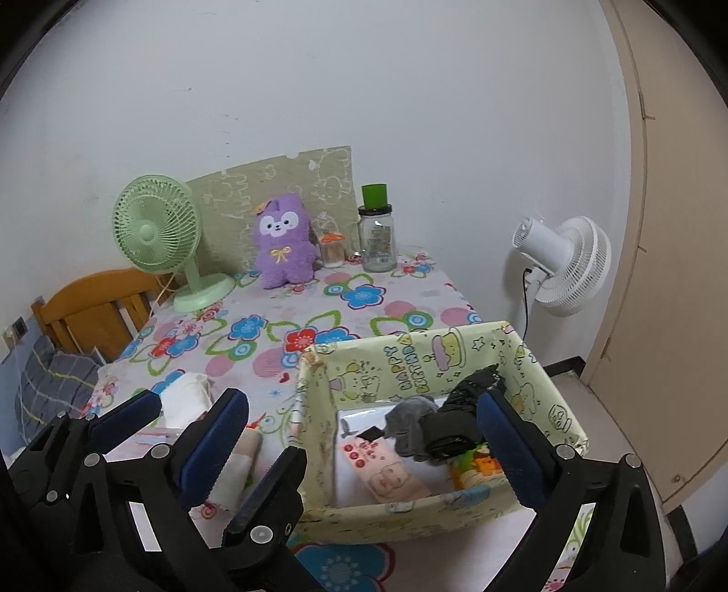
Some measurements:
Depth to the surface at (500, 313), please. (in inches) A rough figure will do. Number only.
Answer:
35
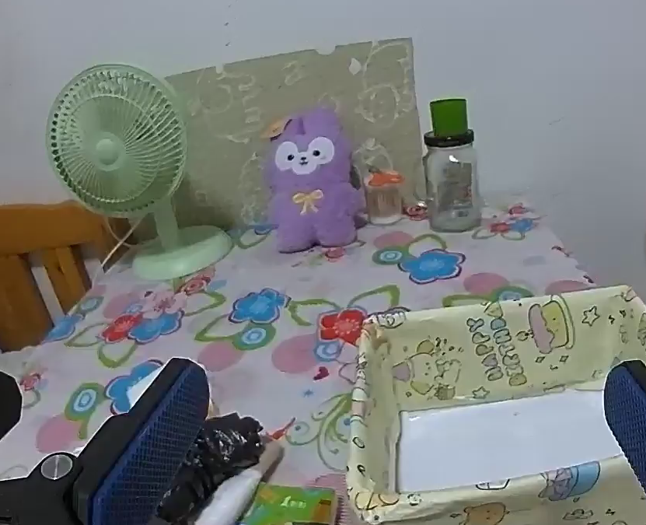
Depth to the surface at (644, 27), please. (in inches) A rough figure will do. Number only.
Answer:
25
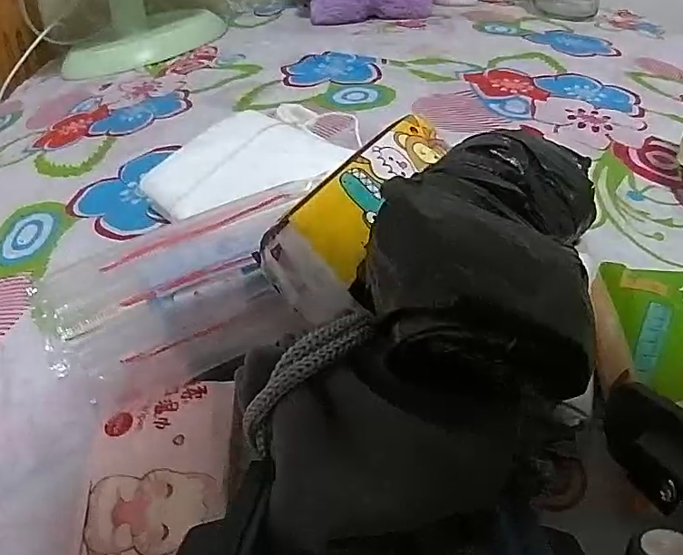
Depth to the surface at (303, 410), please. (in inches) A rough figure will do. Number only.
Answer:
4
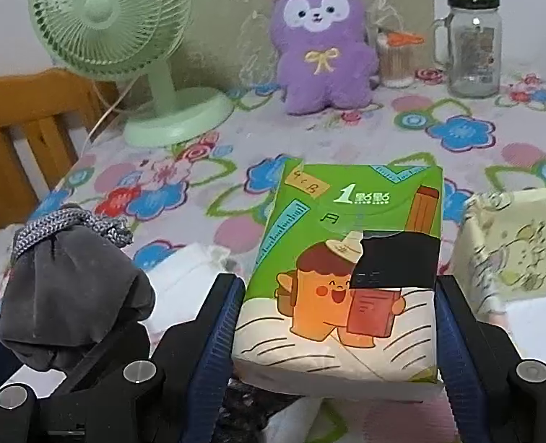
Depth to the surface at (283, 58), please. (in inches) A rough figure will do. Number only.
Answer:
23
